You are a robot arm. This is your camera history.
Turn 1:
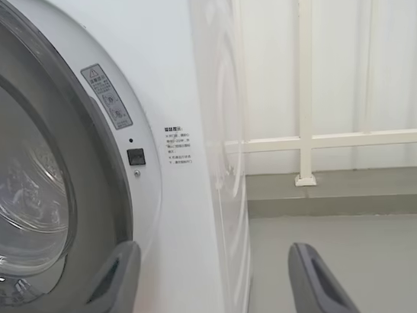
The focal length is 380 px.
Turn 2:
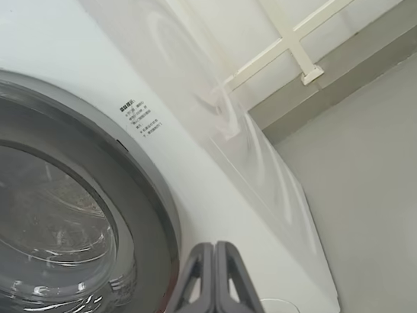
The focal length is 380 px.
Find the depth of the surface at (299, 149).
122.5 cm.

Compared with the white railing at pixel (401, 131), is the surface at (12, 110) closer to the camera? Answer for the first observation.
Yes.

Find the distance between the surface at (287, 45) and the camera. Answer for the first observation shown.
137.5 cm.

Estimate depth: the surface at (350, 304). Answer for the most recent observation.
64.2 cm.

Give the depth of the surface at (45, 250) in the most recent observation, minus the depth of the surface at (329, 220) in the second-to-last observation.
-63.0 cm.

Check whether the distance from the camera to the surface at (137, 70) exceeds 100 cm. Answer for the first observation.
No.

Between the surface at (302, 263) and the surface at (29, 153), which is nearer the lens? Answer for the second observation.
The surface at (29, 153).

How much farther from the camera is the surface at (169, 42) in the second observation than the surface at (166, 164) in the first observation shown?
17.8 cm.

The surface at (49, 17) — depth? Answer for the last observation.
43.0 cm.

